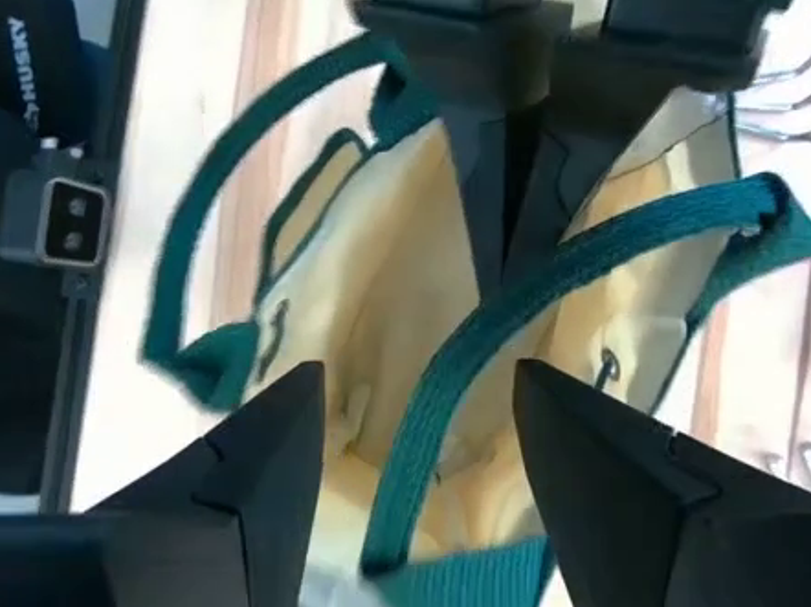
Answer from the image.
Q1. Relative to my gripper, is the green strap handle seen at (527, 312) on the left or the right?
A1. Right

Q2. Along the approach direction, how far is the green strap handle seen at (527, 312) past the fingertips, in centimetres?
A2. 1.7 centimetres

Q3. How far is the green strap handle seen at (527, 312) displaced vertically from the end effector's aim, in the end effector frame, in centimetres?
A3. Up by 0.8 centimetres

